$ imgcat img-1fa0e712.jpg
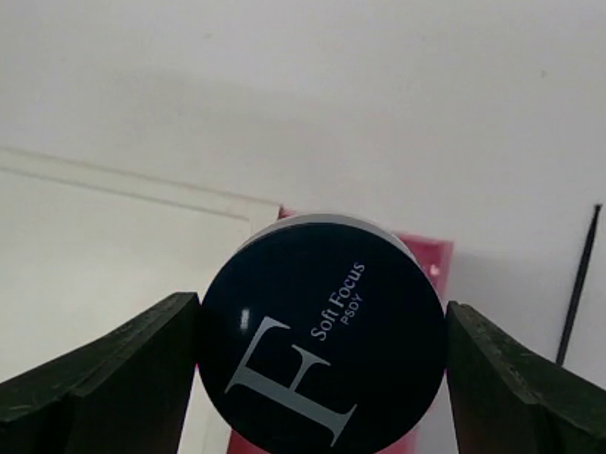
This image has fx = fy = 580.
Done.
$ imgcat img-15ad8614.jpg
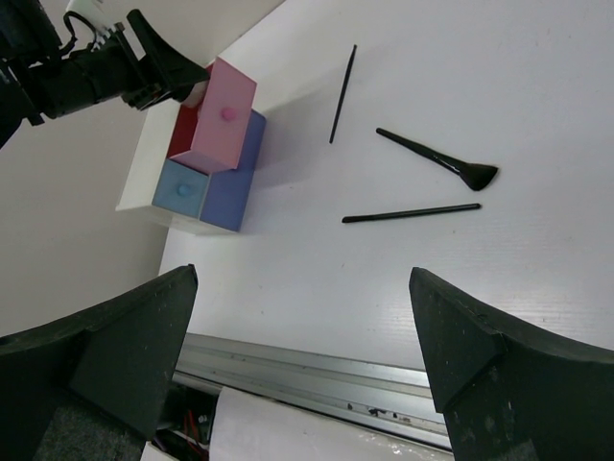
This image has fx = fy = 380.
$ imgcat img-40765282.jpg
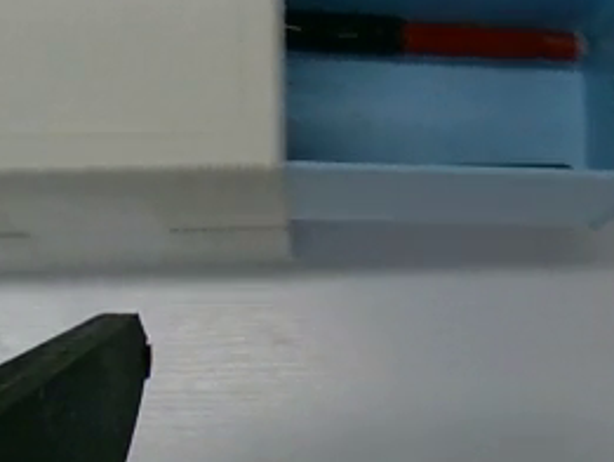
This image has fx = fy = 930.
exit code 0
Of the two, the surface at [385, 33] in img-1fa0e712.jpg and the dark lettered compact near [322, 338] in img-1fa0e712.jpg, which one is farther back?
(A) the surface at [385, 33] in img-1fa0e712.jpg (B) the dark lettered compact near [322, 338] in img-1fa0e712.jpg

A

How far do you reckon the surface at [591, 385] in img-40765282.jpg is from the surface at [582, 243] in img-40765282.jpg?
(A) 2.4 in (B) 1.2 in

A

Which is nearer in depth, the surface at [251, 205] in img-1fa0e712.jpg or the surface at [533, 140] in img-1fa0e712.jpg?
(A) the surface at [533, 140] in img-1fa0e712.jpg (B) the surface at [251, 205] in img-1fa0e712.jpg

B

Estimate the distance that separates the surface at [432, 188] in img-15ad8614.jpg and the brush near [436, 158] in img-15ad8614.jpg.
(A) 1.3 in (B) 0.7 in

A

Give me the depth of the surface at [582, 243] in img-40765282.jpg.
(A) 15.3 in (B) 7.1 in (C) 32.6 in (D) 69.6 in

A

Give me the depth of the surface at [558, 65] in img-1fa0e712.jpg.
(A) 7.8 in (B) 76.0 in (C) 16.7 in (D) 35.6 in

C

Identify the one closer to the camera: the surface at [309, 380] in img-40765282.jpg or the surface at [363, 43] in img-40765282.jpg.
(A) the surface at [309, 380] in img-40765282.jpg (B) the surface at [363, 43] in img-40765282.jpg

B

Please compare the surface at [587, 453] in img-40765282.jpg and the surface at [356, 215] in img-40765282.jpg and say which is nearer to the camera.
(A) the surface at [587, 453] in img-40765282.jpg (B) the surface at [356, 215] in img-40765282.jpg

B

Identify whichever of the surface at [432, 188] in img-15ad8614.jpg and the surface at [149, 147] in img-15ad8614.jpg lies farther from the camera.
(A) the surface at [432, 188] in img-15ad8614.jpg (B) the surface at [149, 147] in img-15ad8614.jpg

B

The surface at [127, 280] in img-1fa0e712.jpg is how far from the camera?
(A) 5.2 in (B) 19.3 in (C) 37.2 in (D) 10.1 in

D

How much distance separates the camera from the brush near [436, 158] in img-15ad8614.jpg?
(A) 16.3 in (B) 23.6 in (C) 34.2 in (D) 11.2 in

A

